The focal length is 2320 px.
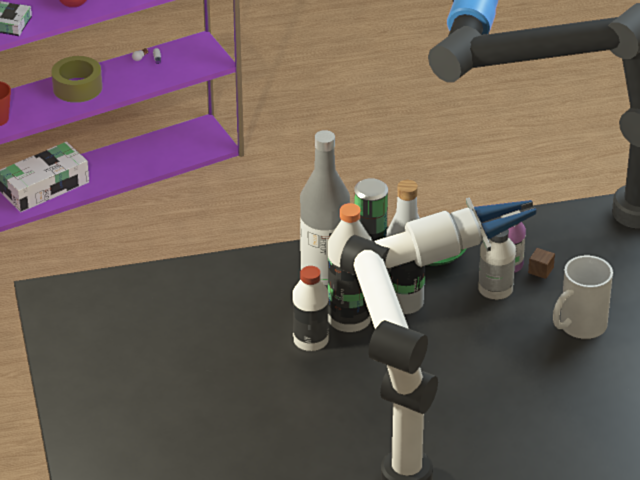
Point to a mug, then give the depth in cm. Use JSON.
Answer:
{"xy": [584, 297], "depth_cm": 351.4}

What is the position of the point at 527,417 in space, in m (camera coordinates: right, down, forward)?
(0.307, 0.263, 3.435)

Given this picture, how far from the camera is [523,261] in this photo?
145.96 inches

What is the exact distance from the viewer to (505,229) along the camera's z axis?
3.44 m

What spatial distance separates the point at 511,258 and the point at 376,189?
23.8cm

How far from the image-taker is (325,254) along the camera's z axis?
3.56 m

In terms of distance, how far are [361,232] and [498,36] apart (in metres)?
0.39

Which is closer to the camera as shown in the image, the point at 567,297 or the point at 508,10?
the point at 567,297

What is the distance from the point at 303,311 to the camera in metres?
3.50

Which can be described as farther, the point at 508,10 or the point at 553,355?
the point at 508,10

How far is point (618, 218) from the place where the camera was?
3.77 metres

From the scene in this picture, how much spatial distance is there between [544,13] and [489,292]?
2.25 meters

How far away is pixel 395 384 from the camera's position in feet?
10.42

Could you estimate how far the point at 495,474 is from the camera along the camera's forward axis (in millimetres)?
3346

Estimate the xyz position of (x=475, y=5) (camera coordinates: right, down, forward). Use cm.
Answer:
(24.4, -36.8, 364.2)

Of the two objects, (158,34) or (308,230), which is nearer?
(308,230)

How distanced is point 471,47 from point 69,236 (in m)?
1.74

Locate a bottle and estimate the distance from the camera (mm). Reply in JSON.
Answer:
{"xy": [342, 282], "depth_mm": 3518}

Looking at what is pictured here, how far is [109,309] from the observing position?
362.3 centimetres
